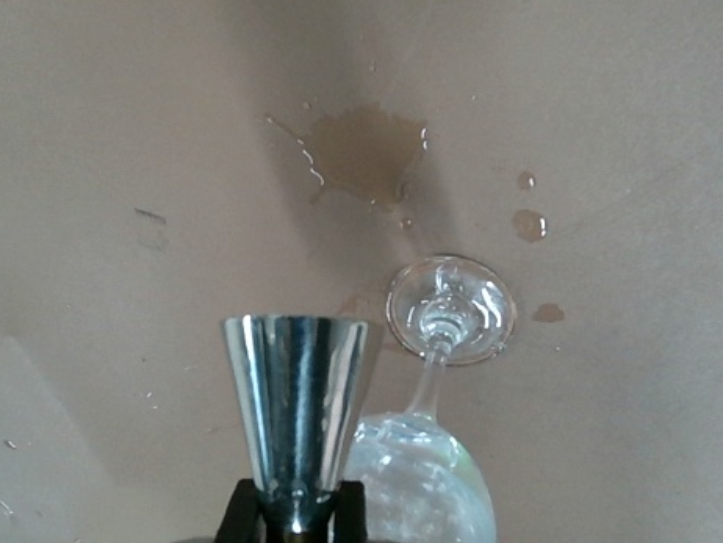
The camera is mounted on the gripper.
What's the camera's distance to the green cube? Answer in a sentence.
I can't tell, because I don't see any green cube.
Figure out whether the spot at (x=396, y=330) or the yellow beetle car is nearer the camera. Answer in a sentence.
This photo doesn't show any yellow beetle car.
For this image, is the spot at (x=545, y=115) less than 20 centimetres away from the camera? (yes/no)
no
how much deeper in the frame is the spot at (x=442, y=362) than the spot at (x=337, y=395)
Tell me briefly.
20.6 centimetres.
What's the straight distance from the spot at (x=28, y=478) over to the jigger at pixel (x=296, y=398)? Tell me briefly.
Roughly 54.5 centimetres.
